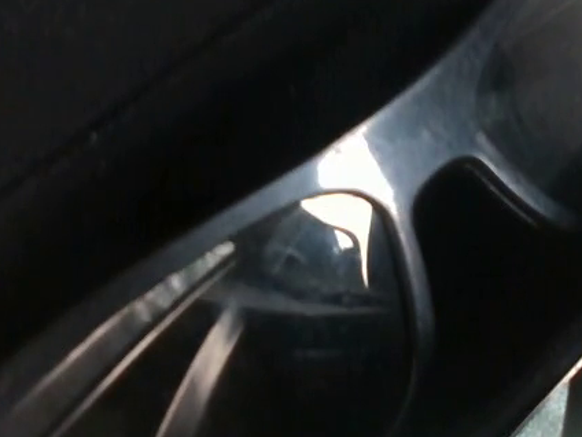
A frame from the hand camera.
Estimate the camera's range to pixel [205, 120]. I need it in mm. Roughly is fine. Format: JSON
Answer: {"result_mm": 102}
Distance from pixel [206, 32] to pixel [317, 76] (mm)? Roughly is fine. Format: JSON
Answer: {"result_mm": 15}
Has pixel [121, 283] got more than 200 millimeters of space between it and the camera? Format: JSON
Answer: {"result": false}
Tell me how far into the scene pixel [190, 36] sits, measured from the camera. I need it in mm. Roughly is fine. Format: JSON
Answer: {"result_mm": 103}
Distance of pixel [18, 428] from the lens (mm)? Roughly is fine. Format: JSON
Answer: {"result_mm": 86}
